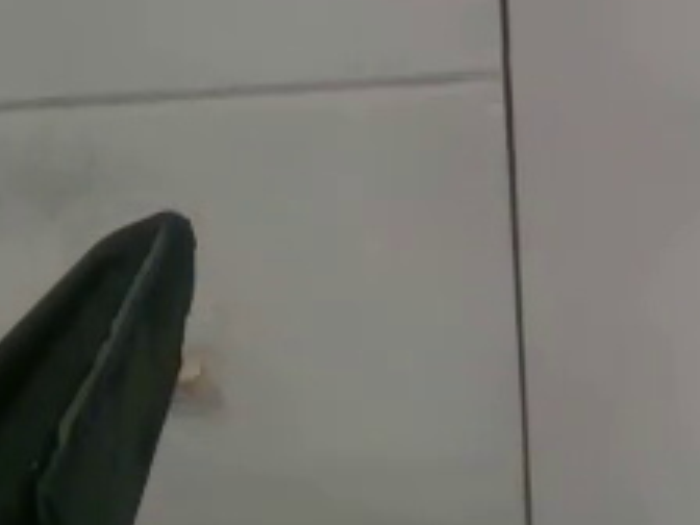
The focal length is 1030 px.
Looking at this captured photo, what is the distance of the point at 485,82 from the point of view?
1.265ft

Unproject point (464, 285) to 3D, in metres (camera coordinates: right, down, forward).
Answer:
(0.053, 0.011, 0.463)

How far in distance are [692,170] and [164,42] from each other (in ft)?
0.705

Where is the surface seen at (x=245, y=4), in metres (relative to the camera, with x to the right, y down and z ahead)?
(-0.035, -0.091, 0.368)

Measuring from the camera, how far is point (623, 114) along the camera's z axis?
0.394 metres

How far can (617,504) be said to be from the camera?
1.952ft

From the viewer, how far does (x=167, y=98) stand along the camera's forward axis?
0.399 metres

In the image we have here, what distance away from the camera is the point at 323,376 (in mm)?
512

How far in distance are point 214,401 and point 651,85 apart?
27.1 centimetres

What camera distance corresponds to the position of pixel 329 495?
0.587 metres

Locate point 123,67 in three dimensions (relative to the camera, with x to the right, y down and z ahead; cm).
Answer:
(-8.1, -7.2, 38.8)

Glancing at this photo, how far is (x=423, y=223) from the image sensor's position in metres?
0.437

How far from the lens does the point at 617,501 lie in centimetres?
59.2

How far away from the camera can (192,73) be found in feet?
1.276

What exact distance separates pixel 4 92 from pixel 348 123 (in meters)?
0.126
